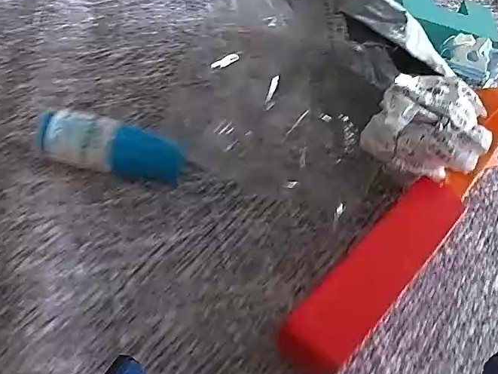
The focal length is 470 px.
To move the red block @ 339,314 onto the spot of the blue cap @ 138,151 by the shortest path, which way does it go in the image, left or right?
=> left
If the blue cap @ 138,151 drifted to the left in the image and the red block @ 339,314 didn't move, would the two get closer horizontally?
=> no
